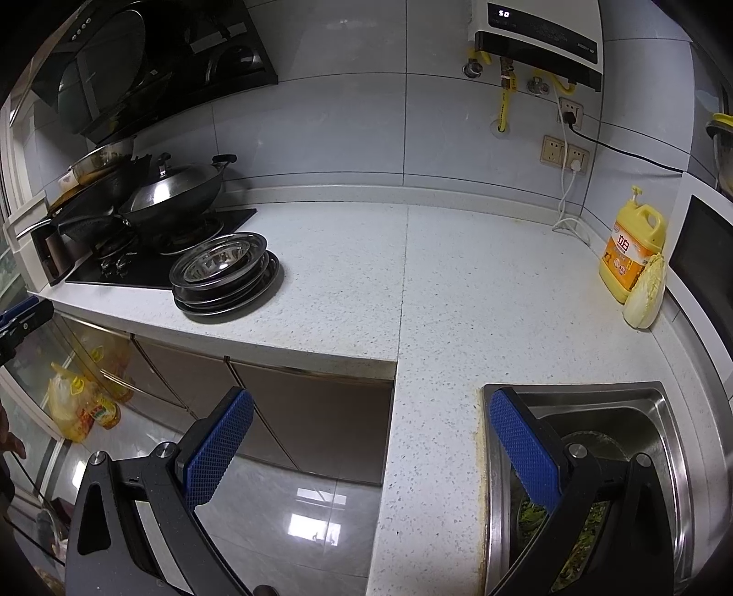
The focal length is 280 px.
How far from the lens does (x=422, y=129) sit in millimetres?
635

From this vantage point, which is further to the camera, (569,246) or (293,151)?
(293,151)

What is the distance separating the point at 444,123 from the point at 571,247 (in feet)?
1.60

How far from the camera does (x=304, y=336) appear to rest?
1.263 feet

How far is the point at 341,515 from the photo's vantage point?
0.82 meters

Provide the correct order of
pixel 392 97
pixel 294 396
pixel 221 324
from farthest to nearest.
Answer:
1. pixel 392 97
2. pixel 294 396
3. pixel 221 324

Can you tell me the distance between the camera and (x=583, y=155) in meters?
0.56

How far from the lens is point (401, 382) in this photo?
1.074ft

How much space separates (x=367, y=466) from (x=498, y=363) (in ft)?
1.78

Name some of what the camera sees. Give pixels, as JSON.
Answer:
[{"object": "cabbage", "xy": [646, 294]}, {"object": "sink", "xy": [640, 428]}, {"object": "yellow detergent bottle", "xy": [632, 243]}]

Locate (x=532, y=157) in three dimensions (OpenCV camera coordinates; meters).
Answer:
(0.471, -0.437, 0.618)

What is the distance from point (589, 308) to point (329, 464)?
0.79 metres

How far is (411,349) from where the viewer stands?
36.7 centimetres

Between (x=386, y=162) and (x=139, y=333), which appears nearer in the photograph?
(x=139, y=333)

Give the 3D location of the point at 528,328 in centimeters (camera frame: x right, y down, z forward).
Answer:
(25.4, 3.0, 39.2)

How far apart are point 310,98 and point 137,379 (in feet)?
3.22

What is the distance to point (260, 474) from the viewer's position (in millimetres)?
914

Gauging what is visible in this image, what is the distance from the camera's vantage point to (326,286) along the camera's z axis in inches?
18.51
